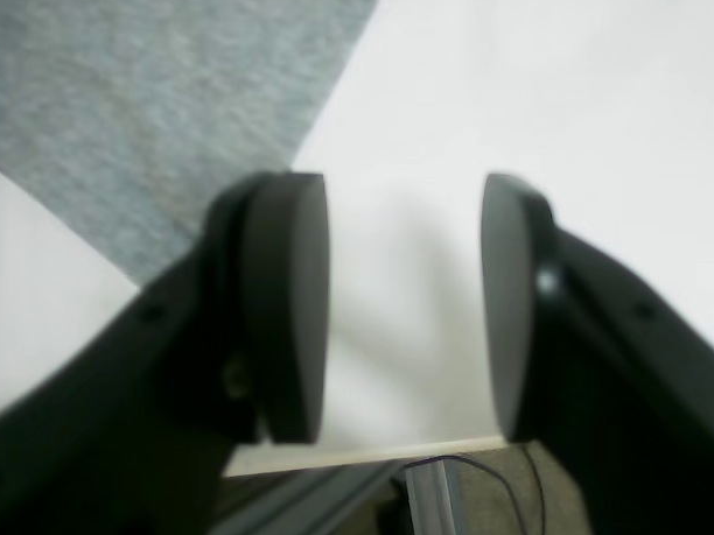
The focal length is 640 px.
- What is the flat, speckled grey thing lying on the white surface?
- It looks like a piece of grey cloth.
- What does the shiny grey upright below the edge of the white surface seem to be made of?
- Metal
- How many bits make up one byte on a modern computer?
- Eight bits
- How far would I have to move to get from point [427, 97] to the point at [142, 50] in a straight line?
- It's about 10.2 cm.
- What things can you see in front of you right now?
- I can see a white tabletop, a grey cloth, my two dark gripper fingers, and a metal leg and thin dark cables below.
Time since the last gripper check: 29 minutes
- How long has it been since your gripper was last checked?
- It has been 29 minutes since my gripper was last checked.
